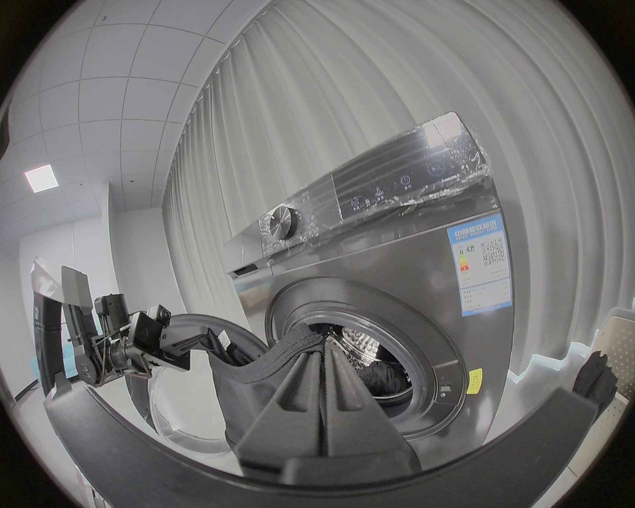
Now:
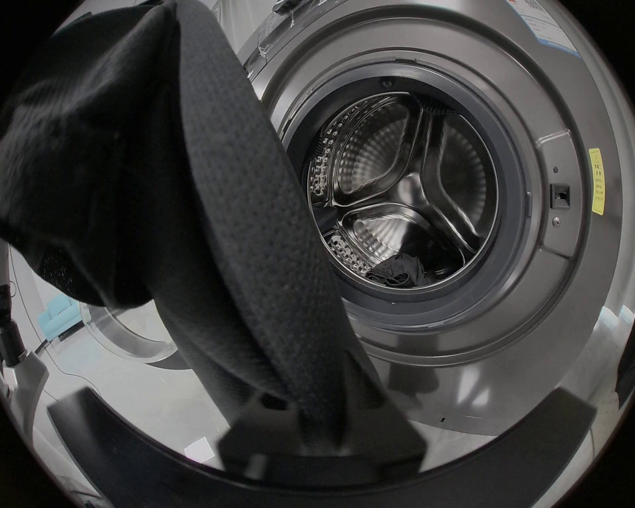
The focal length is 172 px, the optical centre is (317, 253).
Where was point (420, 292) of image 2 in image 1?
[384, 400]
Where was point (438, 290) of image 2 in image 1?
[393, 401]
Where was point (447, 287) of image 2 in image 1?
[398, 400]
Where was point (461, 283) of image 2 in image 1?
[404, 400]
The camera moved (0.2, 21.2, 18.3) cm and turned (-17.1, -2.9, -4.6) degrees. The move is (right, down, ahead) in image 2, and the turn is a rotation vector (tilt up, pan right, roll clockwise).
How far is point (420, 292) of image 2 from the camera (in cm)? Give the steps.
Same point in image 1: (384, 400)
Lens distortion: too large to triangulate
Depth by eye ≈ 23.8 cm
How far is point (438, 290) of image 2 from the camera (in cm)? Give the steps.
Same point in image 1: (393, 401)
Lens distortion: too large to triangulate
Depth by eye ≈ 21.4 cm
